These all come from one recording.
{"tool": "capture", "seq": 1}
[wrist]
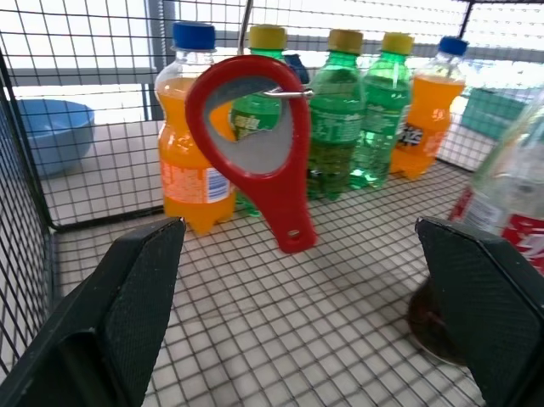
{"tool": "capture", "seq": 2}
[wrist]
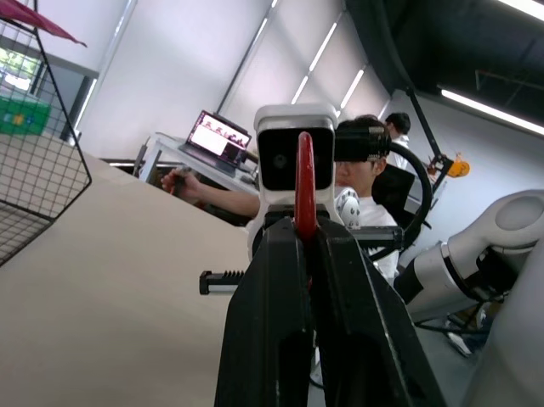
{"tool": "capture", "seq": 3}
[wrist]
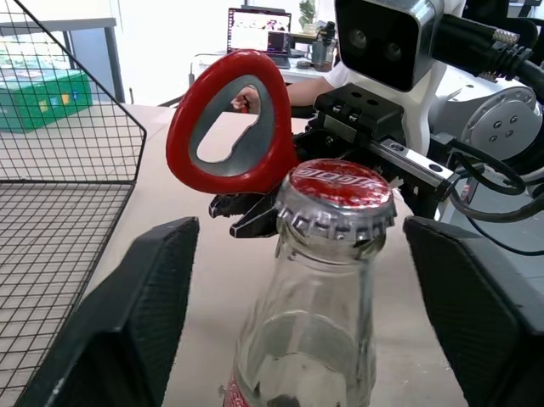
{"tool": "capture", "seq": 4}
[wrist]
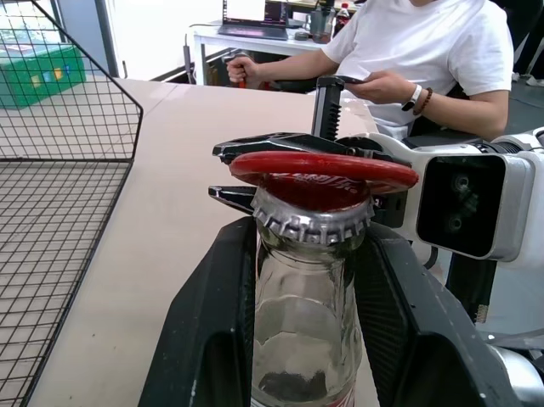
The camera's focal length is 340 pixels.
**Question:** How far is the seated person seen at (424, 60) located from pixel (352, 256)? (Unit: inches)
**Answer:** 37.9 inches

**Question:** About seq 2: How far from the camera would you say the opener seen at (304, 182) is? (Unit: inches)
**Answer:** 3.5 inches

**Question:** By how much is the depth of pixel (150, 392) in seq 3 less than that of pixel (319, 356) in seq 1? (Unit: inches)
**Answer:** 5.3 inches

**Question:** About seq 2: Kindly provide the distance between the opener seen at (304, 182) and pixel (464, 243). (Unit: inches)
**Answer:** 12.1 inches

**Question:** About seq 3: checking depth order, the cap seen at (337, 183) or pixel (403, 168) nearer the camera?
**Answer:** the cap seen at (337, 183)

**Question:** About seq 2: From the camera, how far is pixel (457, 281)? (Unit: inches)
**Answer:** 13.0 inches

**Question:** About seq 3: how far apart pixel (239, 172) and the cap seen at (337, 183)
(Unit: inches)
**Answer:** 1.8 inches

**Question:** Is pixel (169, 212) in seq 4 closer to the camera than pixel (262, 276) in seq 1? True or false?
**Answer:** false

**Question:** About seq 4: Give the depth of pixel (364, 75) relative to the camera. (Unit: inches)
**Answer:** 37.3 inches

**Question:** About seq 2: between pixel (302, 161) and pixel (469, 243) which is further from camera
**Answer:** pixel (469, 243)

